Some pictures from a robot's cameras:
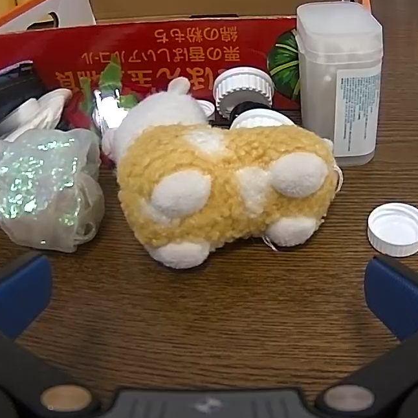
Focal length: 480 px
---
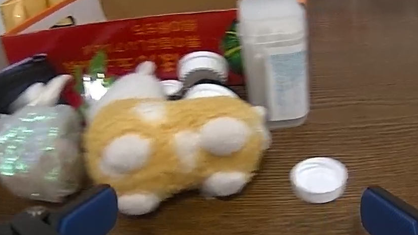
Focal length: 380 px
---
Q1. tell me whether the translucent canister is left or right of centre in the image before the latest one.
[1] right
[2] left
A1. 1

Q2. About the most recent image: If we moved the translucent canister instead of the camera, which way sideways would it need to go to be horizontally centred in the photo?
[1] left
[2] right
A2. 1

